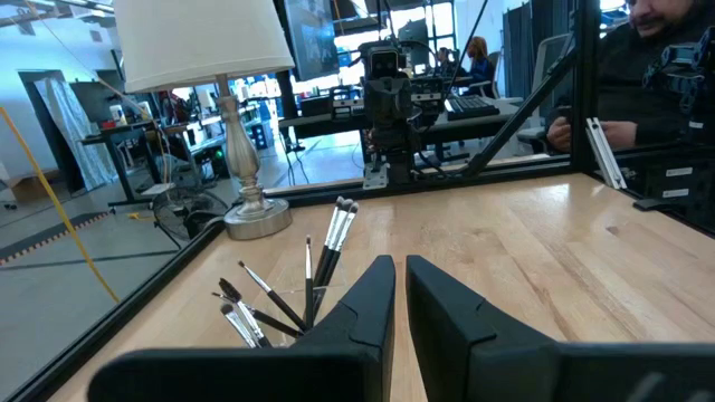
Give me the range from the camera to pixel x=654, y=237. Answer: Approx. 46.3cm
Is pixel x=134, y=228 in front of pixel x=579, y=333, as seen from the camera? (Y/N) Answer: N
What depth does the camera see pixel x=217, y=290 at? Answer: Approx. 52.4cm
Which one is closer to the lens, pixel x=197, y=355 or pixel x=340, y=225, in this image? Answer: Pixel x=197, y=355
